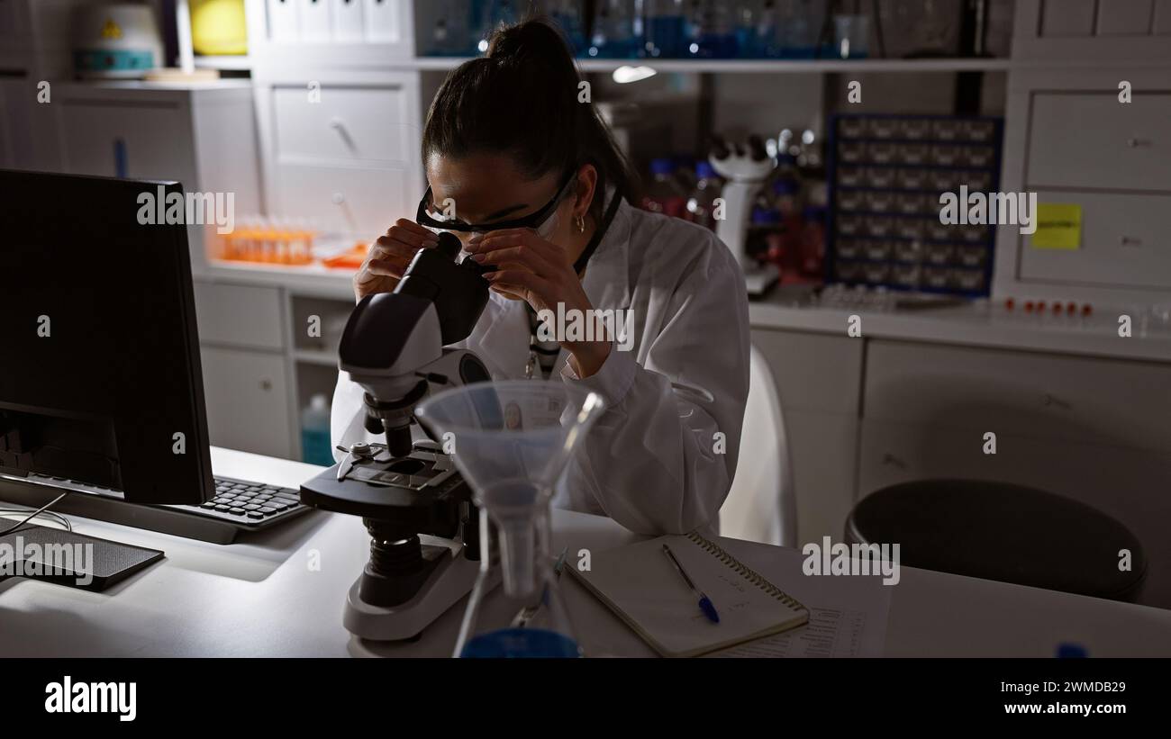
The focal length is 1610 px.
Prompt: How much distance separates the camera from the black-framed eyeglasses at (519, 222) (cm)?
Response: 155.9 cm

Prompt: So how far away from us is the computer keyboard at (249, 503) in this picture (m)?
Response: 1.593 m

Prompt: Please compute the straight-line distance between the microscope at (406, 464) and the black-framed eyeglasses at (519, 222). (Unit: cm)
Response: 29.0 cm

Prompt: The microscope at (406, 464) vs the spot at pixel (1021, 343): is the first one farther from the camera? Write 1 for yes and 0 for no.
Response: 0

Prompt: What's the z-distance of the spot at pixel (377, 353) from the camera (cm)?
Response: 126.7 cm

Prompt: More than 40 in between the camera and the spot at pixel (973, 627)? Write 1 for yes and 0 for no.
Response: 1

